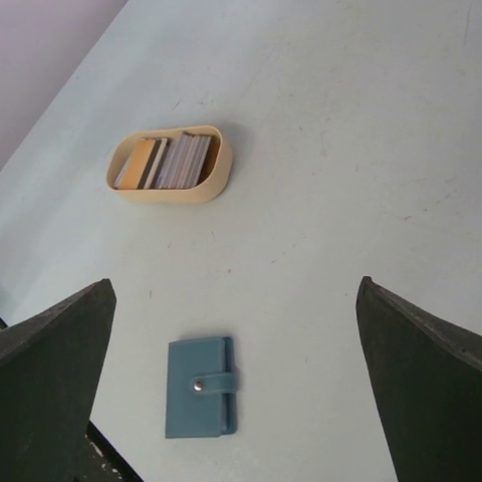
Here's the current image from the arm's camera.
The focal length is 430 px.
The left/right gap between the gripper fingers and the tan oval tray at pixel (182, 192) measures 2.8 in to the left.
The left/right gap between the gripper fingers and the teal-blue card holder at pixel (201, 386) measures 1.5 in to the left.
Ignoring sideways offset, the teal-blue card holder at pixel (201, 386) is ahead of the fingertips along the tool axis by 3.6 in.
